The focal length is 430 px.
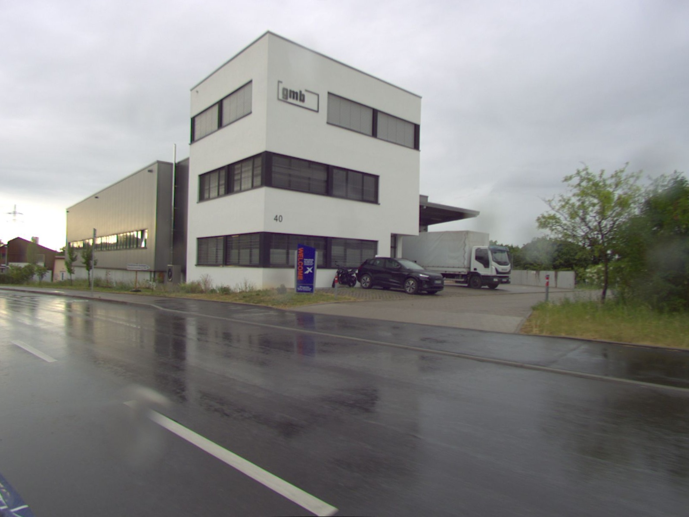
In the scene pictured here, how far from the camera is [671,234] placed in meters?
10.1

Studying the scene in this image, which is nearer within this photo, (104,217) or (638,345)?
(638,345)

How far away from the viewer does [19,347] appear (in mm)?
7997

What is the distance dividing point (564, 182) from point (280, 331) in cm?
1354

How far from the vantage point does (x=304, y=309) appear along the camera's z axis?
14.2 meters

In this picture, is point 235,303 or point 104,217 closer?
point 235,303

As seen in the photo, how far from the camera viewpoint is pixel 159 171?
29169 mm

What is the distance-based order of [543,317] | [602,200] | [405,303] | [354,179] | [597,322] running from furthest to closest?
1. [354,179]
2. [405,303]
3. [602,200]
4. [543,317]
5. [597,322]

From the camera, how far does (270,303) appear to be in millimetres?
15380

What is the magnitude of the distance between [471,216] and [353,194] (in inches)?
696

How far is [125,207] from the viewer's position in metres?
34.4

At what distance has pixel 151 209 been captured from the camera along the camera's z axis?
29.7m

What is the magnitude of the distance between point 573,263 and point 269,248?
36.6 metres

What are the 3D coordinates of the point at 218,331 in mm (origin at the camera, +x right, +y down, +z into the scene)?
(-6840, 3857, 22902)

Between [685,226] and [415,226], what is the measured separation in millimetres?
17523

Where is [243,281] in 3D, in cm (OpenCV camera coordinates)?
(-501, 110, 2103)

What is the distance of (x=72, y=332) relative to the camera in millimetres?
9652

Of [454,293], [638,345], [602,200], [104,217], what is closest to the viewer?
[638,345]

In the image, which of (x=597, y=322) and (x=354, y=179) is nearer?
(x=597, y=322)

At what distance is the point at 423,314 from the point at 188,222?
1893 cm

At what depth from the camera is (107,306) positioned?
16.8 m

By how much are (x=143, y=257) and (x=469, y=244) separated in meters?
22.7

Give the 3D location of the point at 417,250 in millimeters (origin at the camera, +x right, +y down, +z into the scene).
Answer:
(4881, -500, 29153)
